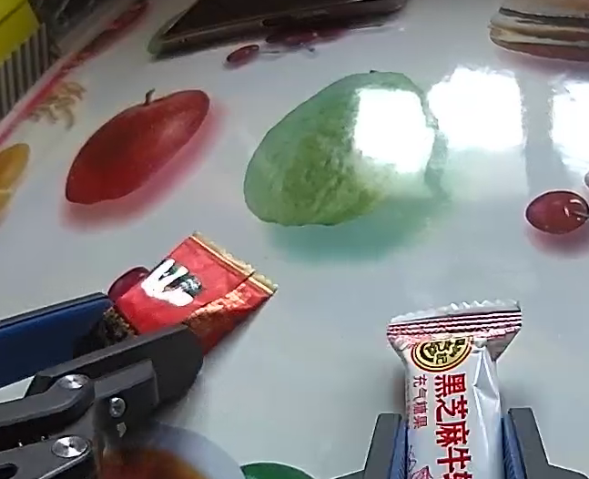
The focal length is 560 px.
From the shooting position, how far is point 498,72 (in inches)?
8.38

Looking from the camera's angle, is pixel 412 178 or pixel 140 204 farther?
pixel 140 204

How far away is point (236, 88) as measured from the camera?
27.3cm

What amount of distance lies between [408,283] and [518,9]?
0.173 m

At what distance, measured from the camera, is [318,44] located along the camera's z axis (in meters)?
0.278

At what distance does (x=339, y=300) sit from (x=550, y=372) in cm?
6.4

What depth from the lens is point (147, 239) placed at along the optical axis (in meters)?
0.216

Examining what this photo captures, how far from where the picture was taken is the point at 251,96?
0.262m

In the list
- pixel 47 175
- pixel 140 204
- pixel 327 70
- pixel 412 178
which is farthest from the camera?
pixel 47 175

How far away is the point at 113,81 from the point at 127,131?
0.083m

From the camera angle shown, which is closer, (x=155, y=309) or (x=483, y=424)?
(x=483, y=424)

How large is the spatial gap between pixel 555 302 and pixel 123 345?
115 millimetres

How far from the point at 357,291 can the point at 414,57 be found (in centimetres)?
12.9

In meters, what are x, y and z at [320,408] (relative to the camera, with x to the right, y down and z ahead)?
(0.006, 0.044, 0.141)

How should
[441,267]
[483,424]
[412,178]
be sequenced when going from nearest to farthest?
[483,424], [441,267], [412,178]

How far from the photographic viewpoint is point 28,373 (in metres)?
0.158

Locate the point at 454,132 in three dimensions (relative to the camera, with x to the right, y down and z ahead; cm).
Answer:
(5.7, -3.9, 19.5)

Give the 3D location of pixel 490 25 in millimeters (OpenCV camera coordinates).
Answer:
(88, -104, 242)

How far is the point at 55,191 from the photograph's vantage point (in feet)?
0.899

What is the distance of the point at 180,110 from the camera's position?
0.279 metres

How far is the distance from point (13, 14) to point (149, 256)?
34.6cm

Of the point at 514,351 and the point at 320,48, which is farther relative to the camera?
the point at 320,48

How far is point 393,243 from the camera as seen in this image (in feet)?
0.555
